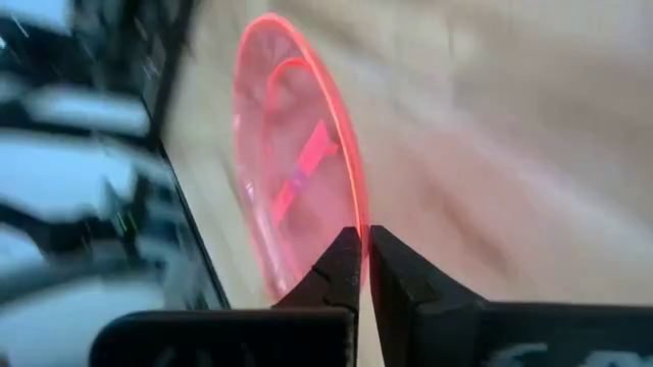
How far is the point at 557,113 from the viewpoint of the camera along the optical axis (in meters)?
0.15

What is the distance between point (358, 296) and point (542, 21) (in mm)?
171

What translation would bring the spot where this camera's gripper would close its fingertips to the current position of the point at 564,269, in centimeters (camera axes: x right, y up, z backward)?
(9.6, -2.1, -4.1)

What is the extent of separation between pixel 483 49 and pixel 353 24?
0.359ft

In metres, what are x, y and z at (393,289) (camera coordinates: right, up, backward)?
(0.013, -0.023, -0.072)

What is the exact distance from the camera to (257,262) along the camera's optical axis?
1.125 ft

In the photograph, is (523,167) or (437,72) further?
(437,72)

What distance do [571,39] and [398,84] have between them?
97mm

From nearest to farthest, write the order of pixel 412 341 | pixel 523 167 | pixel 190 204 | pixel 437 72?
pixel 412 341
pixel 523 167
pixel 437 72
pixel 190 204

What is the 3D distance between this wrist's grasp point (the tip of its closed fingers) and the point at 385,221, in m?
0.12

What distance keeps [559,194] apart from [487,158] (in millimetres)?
38

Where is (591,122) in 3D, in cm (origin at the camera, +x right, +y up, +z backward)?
(11.5, 2.7, -14.5)

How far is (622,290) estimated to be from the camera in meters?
0.14

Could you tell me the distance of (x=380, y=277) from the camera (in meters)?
0.08

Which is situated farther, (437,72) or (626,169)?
(437,72)

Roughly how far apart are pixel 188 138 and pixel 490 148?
0.44 meters

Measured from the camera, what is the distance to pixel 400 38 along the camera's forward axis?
222mm

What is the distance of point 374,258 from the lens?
8.7cm

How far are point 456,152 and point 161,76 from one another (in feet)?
1.90

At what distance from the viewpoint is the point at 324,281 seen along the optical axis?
68 mm

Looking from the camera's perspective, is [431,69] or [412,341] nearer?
[412,341]

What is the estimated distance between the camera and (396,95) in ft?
0.73

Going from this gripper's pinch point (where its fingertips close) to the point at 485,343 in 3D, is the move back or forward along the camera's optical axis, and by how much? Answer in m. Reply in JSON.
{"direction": "back", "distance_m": 0.071}

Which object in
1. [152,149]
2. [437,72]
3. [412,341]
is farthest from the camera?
[152,149]

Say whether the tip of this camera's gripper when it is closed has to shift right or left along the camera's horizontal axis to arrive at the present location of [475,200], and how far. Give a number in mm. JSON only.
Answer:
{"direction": "right", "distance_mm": 68}

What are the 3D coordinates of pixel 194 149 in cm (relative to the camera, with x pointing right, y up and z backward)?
(-20.1, 5.0, -47.8)

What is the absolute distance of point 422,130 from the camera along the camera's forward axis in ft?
0.68
